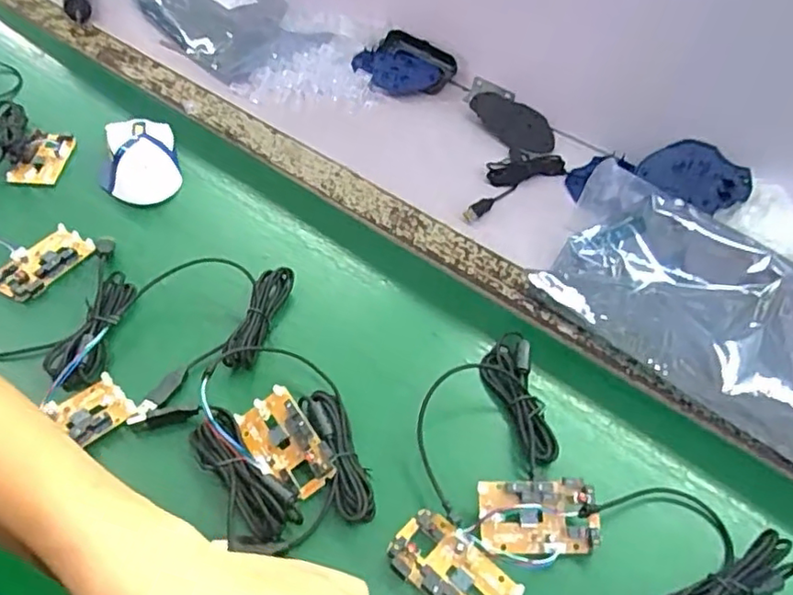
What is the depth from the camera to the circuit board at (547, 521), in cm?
39.1
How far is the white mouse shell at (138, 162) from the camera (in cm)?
60.2
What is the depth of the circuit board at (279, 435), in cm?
41.7
